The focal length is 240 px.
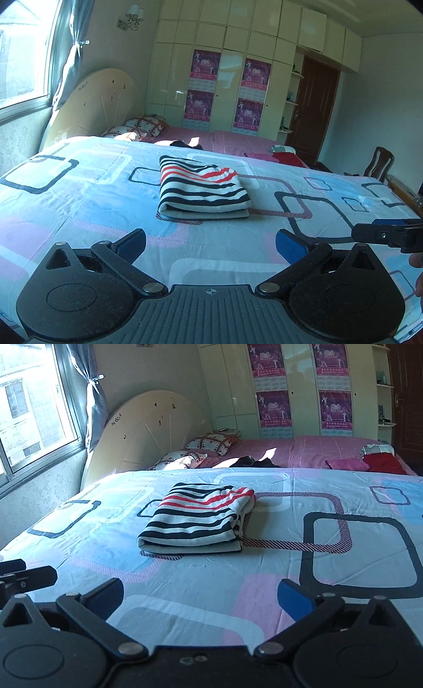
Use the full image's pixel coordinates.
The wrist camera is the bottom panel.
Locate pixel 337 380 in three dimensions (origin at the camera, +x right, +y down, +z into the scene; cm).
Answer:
(139.1, -151.1, 204.9)

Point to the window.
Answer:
(13, 400)

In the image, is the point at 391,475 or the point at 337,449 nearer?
the point at 391,475

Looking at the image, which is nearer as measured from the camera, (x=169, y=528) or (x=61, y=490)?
(x=169, y=528)

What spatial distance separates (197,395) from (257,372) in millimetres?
742

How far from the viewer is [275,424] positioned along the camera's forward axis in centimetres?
259.3

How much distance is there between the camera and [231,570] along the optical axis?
15.62 inches

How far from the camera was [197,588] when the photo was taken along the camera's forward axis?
14.78 inches

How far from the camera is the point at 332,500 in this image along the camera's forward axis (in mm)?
541

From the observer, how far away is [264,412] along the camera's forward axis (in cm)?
257.6

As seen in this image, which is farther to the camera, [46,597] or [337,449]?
[337,449]

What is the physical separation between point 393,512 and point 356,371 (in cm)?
244.2

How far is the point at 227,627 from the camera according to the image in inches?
11.84

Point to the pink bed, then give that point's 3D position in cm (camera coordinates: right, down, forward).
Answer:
(319, 448), at (82.1, -51.3, 162.6)

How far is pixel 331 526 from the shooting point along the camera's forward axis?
45.4 cm

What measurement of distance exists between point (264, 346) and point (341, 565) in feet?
8.826

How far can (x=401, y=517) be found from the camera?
43.0cm

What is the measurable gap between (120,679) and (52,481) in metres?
1.370

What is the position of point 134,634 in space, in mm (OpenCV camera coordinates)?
(-111, 173, 305)
